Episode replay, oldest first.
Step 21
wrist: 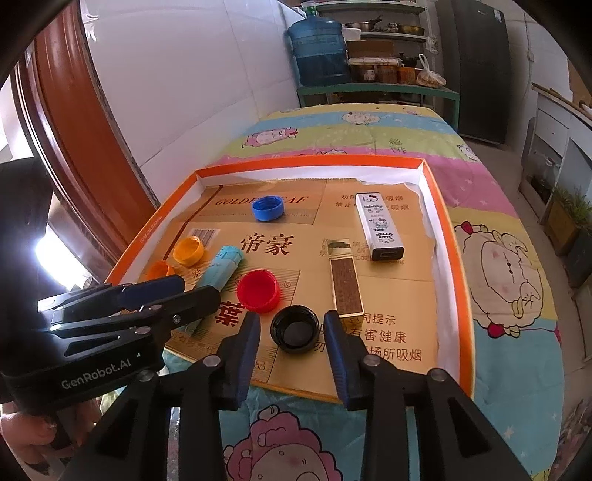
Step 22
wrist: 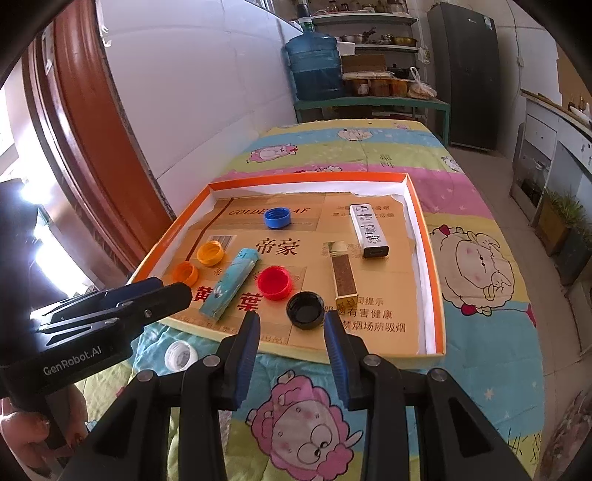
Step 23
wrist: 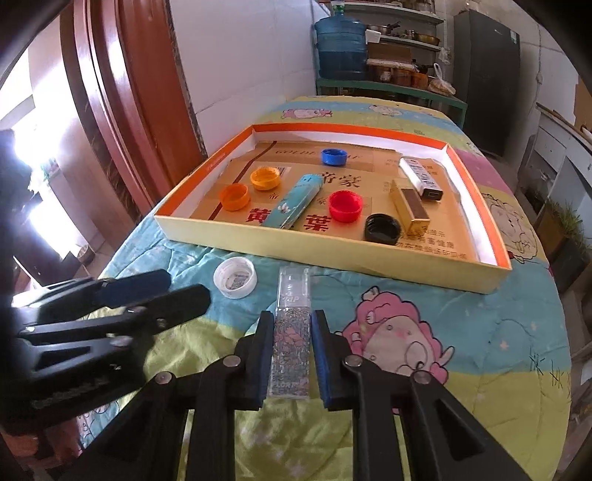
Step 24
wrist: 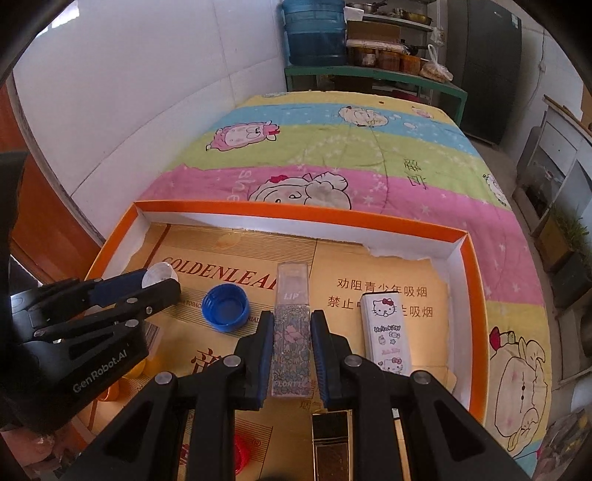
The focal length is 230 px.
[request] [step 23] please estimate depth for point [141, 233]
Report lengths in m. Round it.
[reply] Point [141, 233] appears at a camera distance of 0.22 m.
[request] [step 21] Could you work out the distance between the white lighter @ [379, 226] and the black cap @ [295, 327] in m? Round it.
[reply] The white lighter @ [379, 226] and the black cap @ [295, 327] are 0.10 m apart.
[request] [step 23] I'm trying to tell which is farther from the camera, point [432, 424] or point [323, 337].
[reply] When point [432, 424] and point [323, 337] are compared by camera distance, the farther is point [323, 337].
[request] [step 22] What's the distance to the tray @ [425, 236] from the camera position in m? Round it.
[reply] The photo places the tray @ [425, 236] at a depth of 0.18 m.
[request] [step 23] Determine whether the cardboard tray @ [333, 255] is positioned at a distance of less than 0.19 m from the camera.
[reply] yes
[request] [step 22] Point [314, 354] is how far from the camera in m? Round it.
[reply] The scene depth at point [314, 354] is 0.14 m.
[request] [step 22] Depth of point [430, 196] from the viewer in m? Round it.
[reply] From the look of it, point [430, 196] is 0.26 m from the camera.
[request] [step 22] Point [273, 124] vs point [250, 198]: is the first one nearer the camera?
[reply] no
